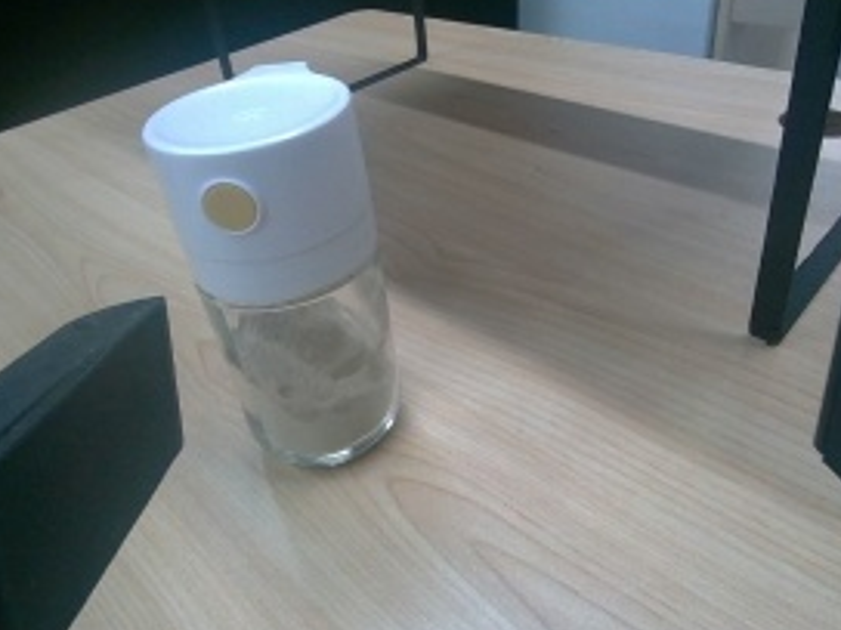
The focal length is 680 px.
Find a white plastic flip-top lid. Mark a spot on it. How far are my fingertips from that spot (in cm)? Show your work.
Where the fingertips would meet: at (491, 313), depth ≈ 11.2 cm
White plastic flip-top lid: at (255, 143), depth ≈ 20.0 cm
Forward = object depth − fingertip depth = 20.0 − 11.2 = 8.8 cm
Right of the fingertips ≈ -6.3 cm
Down from the fingertips ≈ -4.5 cm
Total distance = √(forward² + right² + down²) = √(8.8² + (-6.3)² + (-4.5)²) = 11.7 cm
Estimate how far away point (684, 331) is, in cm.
33.3
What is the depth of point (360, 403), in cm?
26.8
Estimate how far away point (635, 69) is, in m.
0.645
